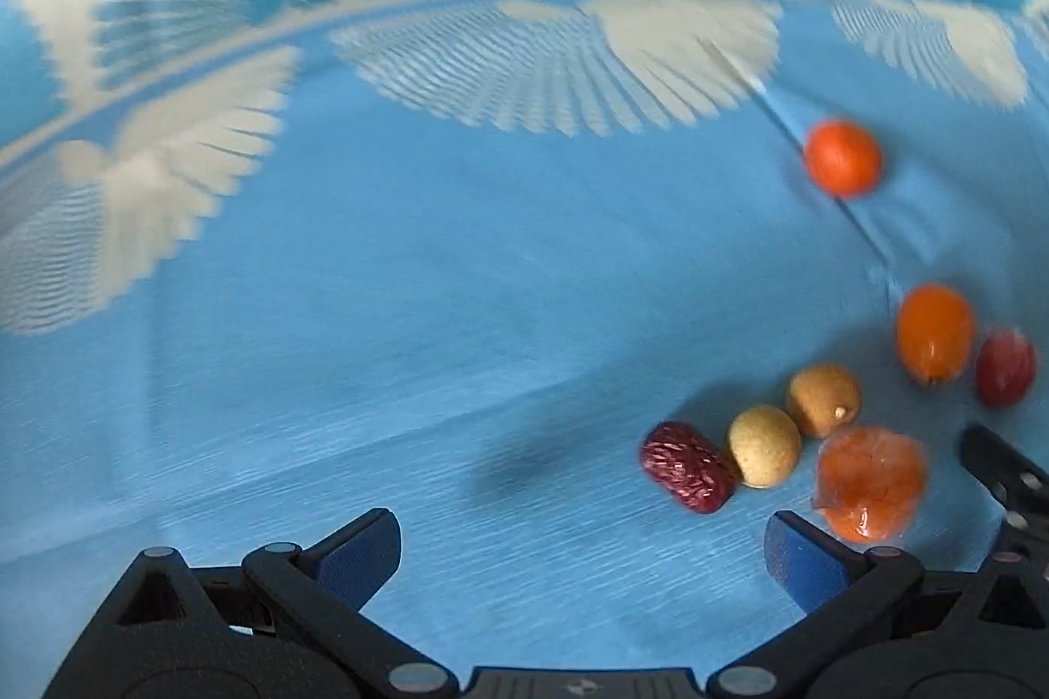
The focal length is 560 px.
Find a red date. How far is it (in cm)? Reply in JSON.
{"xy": [687, 467], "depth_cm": 16.2}
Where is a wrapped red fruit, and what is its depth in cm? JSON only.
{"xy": [1004, 368], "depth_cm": 18.0}
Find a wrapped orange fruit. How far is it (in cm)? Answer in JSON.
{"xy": [870, 480], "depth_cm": 14.8}
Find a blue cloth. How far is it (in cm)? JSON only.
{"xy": [376, 344], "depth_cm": 18.5}
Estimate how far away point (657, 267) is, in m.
0.204
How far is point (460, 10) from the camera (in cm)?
26.6
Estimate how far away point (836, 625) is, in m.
0.070
